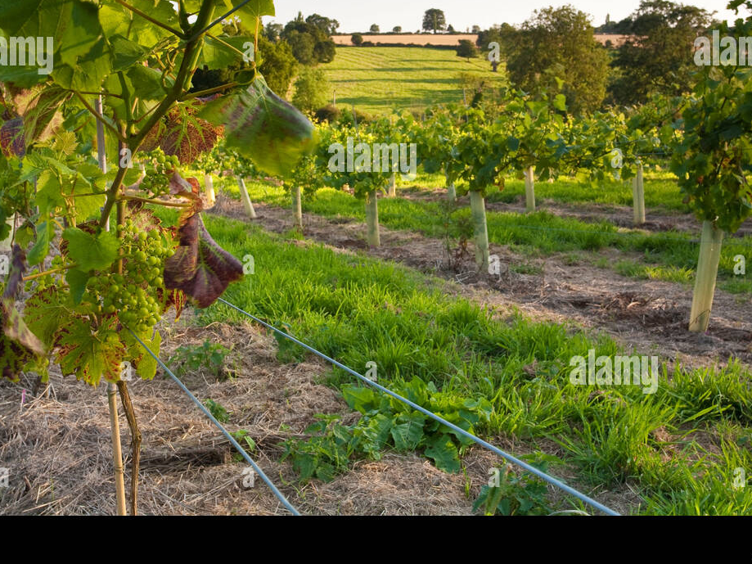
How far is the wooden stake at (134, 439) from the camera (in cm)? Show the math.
Edges: (122, 380), (136, 513)
True size ≈ 37.2 cm
Apparent size = sqrt((136 - 122)^2 + (513 - 380)^2) = 134 px
Focal length ≈ 610 px
Distance = focal length * true size / apparent size = 610 * 37.2 / 134 = 169.3 cm
